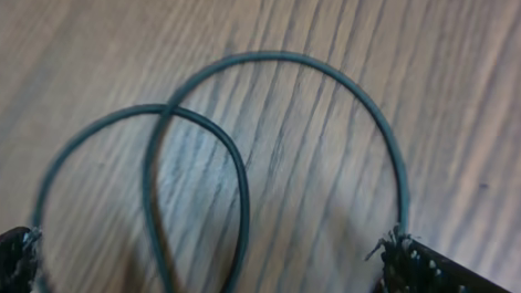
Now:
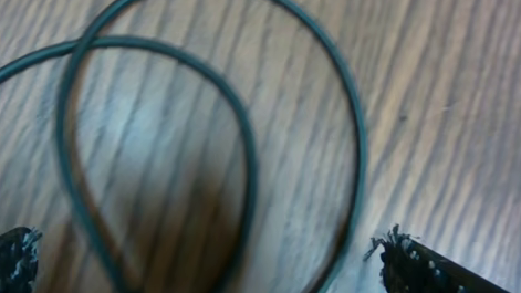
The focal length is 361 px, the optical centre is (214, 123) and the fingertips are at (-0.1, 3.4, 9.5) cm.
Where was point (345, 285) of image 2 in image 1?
out of view
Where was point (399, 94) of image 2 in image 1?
[479, 164]
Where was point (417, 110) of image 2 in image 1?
[498, 179]
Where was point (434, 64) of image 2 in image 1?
[515, 137]
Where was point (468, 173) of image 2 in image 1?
out of view
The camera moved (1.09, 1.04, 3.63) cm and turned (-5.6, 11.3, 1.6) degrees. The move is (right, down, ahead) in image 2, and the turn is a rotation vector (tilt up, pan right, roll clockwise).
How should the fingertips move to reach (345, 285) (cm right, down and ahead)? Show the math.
Match in image 1: out of view, so can't triangulate
Depth: about 13.2 cm
Right of the camera = (x - centre x) * depth / focal length = (345 - 214) * 13.2 / 361 = 4.8 cm
Down from the camera = (y - centre y) * depth / focal length = (285 - 123) * 13.2 / 361 = 5.9 cm
From the fingertips = (right, down, depth) - fingertips = (4.8, 5.9, 13.2) - (-0.1, 3.4, 9.5) = (4.9, 2.5, 3.7) cm
Between the fingers? no
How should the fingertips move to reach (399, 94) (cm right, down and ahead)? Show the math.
Match in image 1: (479, 164)
Lens distortion: small
Without the rotation = (479, 164) rotated by (5.6, -11.3, -1.6) degrees = (382, 120)
Shift in y = 120 - 94 = 26 px
Pixels from centre = 120 - 123 = -3 px
Depth = (focal length * move down - pixels from centre * move ahead) / shift = (361 * 1.04 - (-3) * 3.63) / 26 = (375.44 - (-10.89)) / 26 = 386.33 / 26 = 14.9 cm
Right of the camera = (x - centre x) * depth / focal length = (399 - 214) * 14.9 / 361 = 7.6 cm
Down from the camera = (y - centre y) * depth / focal length = (94 - 123) * 14.9 / 361 = -1.2 cm
From the fingertips = (right, down, depth) - fingertips = (7.6, -1.2, 14.9) - (-0.1, 3.4, 9.5) = (7.7, -4.6, 5.4) cm
Between the fingers? no
